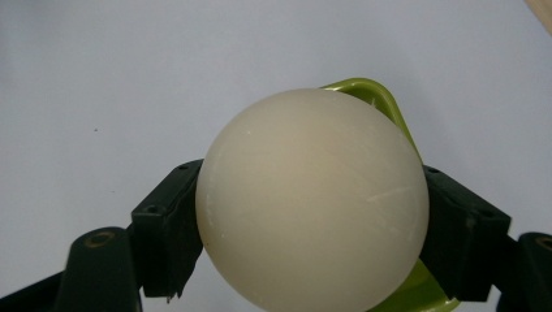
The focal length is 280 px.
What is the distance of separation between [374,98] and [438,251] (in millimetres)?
111

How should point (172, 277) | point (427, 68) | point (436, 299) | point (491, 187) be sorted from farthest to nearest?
1. point (427, 68)
2. point (491, 187)
3. point (436, 299)
4. point (172, 277)

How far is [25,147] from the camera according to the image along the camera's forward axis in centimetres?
19.4

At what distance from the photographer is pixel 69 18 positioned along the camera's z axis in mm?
220

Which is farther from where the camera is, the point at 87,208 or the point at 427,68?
the point at 427,68

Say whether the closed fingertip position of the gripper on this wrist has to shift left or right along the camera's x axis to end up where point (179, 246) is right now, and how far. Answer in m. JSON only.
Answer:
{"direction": "left", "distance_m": 0.033}

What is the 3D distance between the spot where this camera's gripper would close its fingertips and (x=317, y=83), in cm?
10.8

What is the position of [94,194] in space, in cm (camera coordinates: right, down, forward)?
(-11.9, 2.5, 18.5)

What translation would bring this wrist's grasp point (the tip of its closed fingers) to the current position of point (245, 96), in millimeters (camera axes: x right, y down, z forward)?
(-30, -48, 88)

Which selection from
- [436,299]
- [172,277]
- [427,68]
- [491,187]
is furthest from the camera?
[427,68]

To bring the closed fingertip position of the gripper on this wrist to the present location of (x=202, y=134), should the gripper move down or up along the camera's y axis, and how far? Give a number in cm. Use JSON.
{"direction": "up", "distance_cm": 2.1}

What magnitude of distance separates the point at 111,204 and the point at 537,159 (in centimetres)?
28.2

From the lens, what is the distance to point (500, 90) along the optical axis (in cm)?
19.9

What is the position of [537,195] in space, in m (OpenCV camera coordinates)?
(0.168, 0.026, 0.181)

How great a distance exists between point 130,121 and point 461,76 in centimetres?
23.7

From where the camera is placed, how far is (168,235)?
0.214 feet

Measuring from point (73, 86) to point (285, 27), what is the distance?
0.162 metres

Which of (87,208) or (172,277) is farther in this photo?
(87,208)

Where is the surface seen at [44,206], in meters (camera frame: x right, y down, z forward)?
(-0.151, 0.033, 0.184)

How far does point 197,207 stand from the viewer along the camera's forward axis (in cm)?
7.9

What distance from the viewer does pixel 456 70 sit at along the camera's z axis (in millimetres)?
203

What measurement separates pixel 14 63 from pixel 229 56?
6.35 inches

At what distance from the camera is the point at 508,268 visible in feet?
0.206

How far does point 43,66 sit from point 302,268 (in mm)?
247

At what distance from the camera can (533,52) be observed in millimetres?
206

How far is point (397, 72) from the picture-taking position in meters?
0.203

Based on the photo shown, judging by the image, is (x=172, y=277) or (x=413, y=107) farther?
(x=413, y=107)
